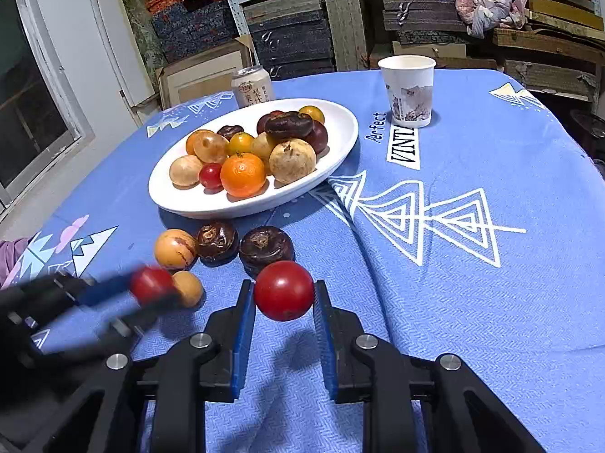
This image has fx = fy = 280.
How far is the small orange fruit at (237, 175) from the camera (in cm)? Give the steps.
Real span ≈ 4.5 cm
Edge pixels: (220, 175), (265, 175)
Apparent span = 265 - 220 = 45 px
Depth = focal length × real span / apparent span = 280 × 4.5 / 45 = 28.0 cm
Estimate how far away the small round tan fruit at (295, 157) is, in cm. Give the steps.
Real span ≈ 4.4 cm
Edge pixels: (271, 169), (313, 150)
Apparent span = √((313 - 271)² + (169 - 150)²) = 46 px
Depth = focal length × real span / apparent span = 280 × 4.4 / 46 = 26.8 cm
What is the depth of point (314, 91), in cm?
48.4
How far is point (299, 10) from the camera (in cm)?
106.2
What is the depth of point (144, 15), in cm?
124.3
